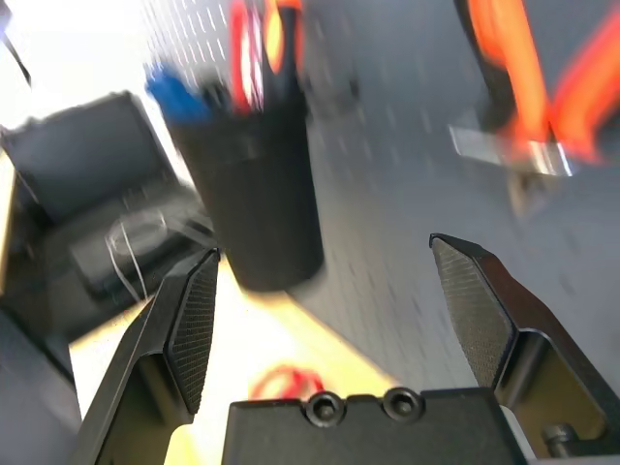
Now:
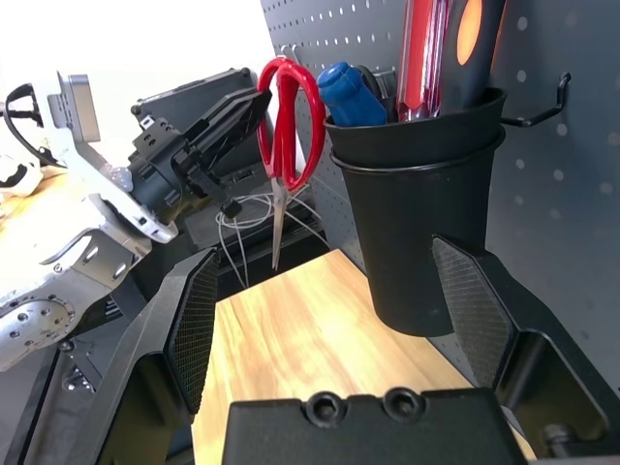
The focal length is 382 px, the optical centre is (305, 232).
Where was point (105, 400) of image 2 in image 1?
on the gripper
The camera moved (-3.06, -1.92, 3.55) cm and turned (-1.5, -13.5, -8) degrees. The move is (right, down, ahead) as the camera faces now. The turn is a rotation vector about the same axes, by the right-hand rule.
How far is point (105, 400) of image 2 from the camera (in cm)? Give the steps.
In image 1: it moves with the camera, so can't triangulate
Estimated depth ≈ 7.2 cm
